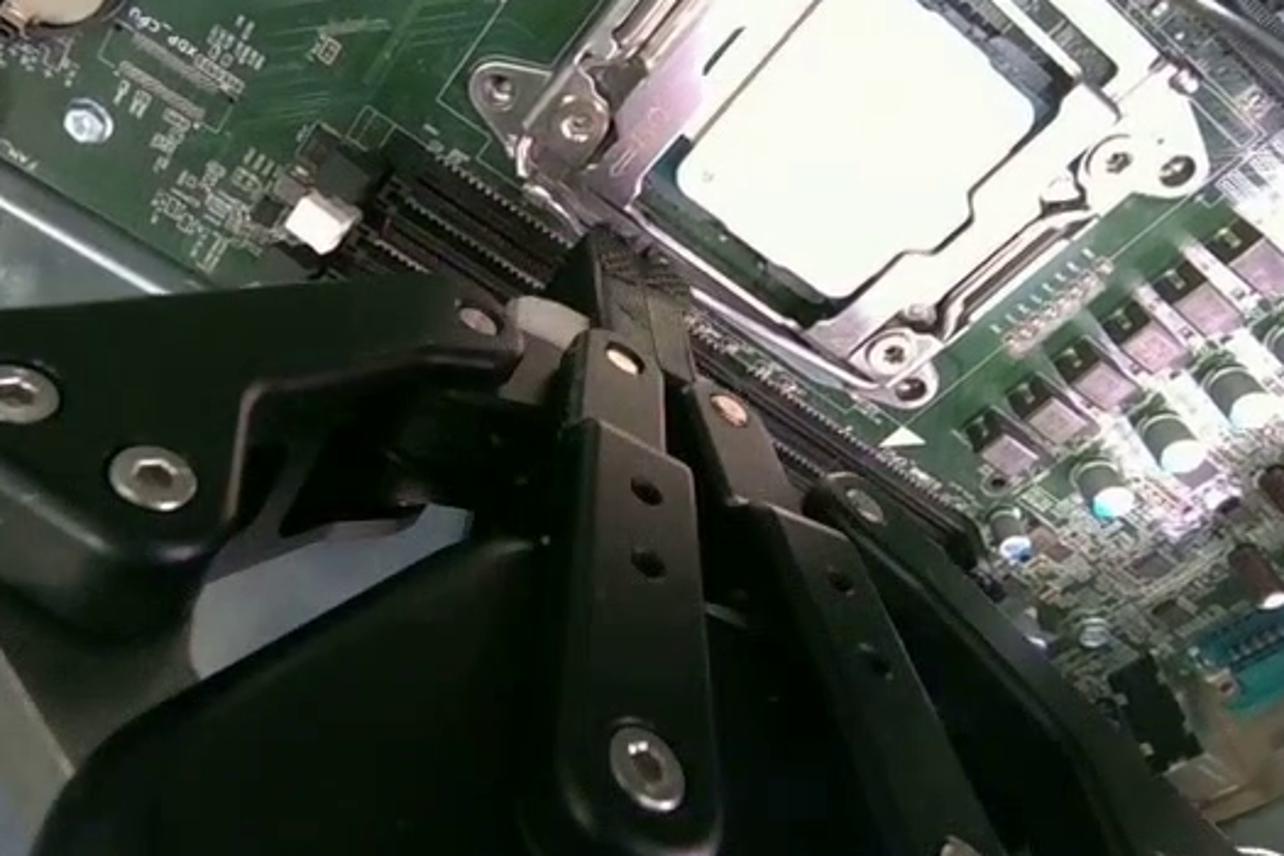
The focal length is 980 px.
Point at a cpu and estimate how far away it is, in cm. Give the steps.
Pixel: (859, 118)
Edges: (766, 255), (957, 29)
Size in pixels = √((957 − 766)² + (255 − 29)²) = 296 px
Physical size ≈ 4.3 cm
Distance from the camera = focal length × physical size ÷ size in pixels = 980 × 4.3 ÷ 296 = 14.2 cm
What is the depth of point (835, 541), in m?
0.10
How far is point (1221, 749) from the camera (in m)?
0.20
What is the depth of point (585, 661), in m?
0.07
